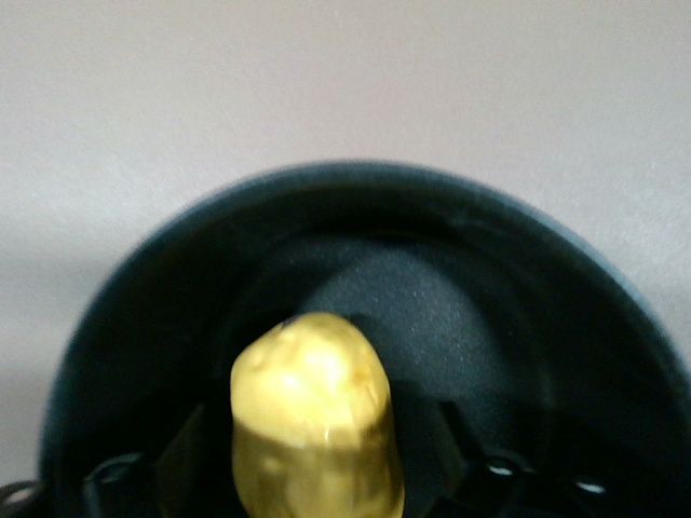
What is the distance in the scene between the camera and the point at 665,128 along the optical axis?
171 millimetres

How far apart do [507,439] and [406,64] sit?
16.8cm

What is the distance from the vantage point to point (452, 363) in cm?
17.5

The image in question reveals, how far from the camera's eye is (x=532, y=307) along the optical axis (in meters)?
0.17

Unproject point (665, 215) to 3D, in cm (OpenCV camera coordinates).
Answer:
(13.0, -1.9, 17.0)

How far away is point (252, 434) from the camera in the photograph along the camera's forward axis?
134mm

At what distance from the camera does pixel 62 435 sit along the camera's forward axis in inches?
4.55

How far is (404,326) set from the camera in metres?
0.18

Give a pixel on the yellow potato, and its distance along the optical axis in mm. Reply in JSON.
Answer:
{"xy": [314, 398], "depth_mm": 133}

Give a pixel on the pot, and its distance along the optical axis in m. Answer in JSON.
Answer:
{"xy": [517, 325], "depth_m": 0.169}

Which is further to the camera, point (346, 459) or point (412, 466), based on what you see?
point (412, 466)

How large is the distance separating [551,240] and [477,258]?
0.07m

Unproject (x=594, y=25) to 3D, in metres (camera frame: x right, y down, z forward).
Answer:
(0.105, -0.100, 0.176)

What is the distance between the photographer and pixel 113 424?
5.26 inches

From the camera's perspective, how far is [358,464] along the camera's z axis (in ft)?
0.44

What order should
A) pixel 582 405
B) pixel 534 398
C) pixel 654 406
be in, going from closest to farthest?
pixel 654 406
pixel 582 405
pixel 534 398

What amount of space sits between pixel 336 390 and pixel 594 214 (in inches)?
5.07

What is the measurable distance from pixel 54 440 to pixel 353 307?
0.11 meters

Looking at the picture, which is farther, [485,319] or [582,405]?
[485,319]
